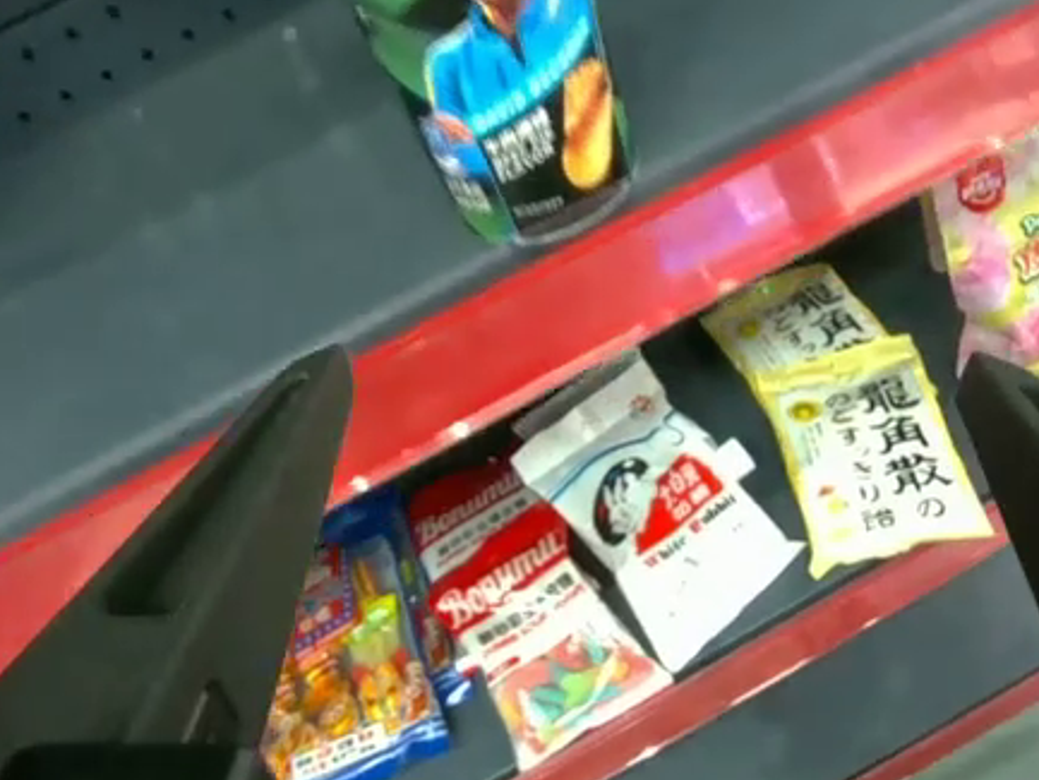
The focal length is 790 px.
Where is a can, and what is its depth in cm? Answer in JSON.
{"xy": [483, 34], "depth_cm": 20.1}
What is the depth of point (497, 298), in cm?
25.2
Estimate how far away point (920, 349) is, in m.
0.683
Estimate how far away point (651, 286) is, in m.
0.262
